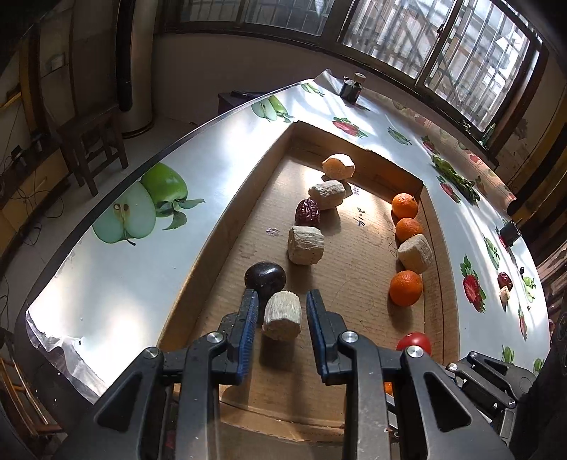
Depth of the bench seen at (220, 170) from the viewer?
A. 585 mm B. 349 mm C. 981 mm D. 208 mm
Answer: D
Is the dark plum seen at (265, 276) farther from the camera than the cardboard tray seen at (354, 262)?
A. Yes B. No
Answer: B
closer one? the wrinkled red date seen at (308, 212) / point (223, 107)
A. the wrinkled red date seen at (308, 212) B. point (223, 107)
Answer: A
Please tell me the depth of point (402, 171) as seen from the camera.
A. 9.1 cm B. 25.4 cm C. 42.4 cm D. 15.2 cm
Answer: B
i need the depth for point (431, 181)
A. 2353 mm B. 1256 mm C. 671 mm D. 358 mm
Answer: D
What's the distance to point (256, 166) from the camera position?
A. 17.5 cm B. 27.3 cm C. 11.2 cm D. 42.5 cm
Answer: A
